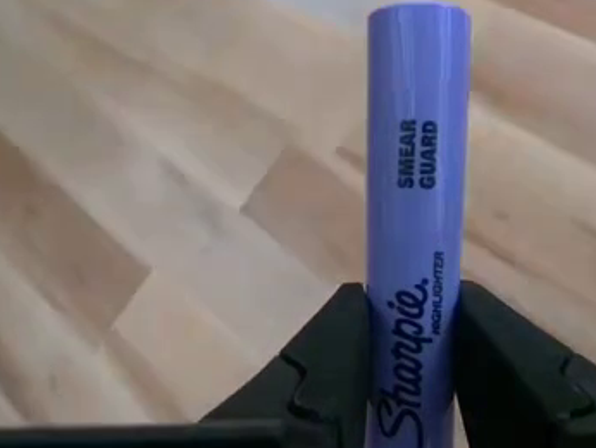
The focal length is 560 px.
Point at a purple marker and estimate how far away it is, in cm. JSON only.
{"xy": [421, 33], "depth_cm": 8.9}
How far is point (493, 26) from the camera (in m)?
0.227
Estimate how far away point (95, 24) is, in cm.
30.5
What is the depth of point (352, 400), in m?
0.070
